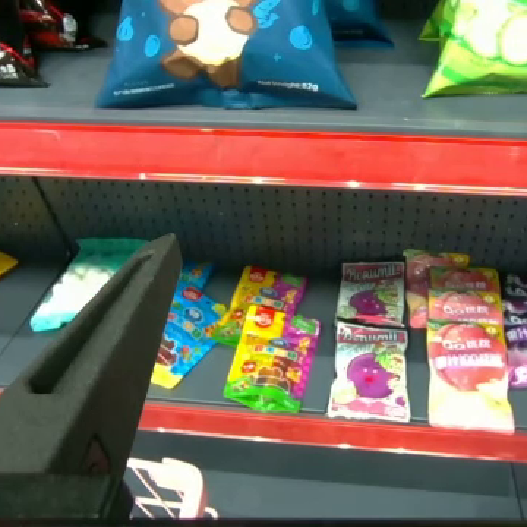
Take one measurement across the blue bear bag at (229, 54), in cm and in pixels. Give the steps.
Physical span ≈ 17.2 cm
Endpoints: (114, 54), (334, 54)
Apparent span = 334 - 114 = 220 px
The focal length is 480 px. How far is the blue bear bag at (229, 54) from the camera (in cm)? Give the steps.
Distance from the camera = focal length * physical span / apparent span = 480 * 17.2 / 220 = 37.5 cm
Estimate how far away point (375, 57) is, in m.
0.49
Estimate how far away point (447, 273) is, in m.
0.81
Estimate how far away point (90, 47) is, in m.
0.52
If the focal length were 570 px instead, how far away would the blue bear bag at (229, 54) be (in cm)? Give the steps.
Distance from the camera = focal length * physical span / apparent span = 570 * 17.2 / 220 = 44.6 cm
